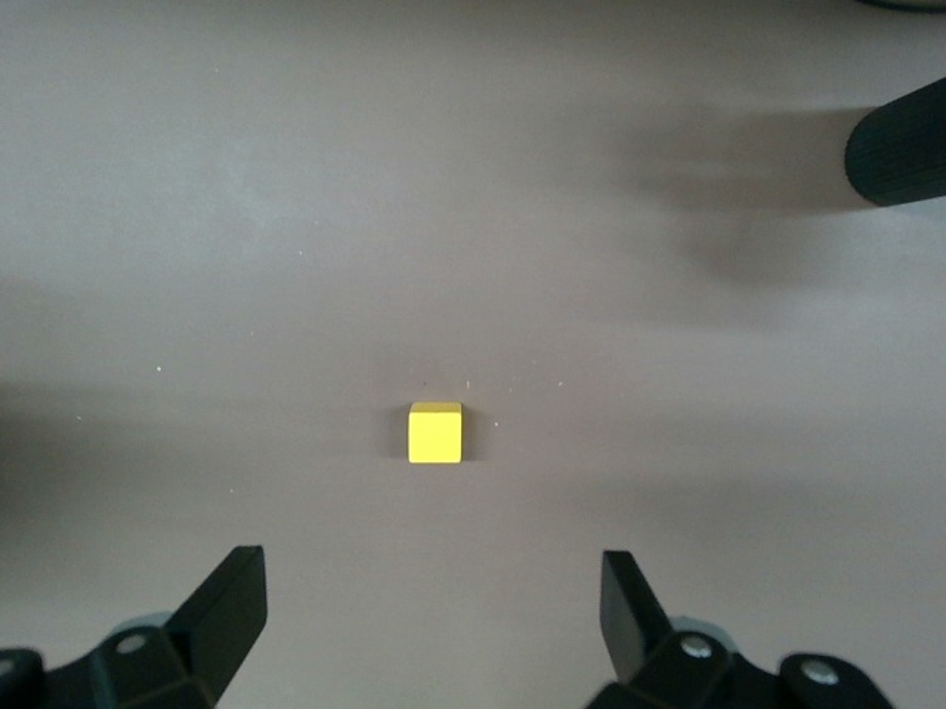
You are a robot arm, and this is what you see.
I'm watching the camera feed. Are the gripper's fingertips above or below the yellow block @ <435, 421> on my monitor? below
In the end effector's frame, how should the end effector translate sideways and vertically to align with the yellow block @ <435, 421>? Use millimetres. left: 25 millimetres, down: 46 millimetres
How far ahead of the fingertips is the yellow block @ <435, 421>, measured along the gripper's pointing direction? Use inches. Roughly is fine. approximately 15 inches
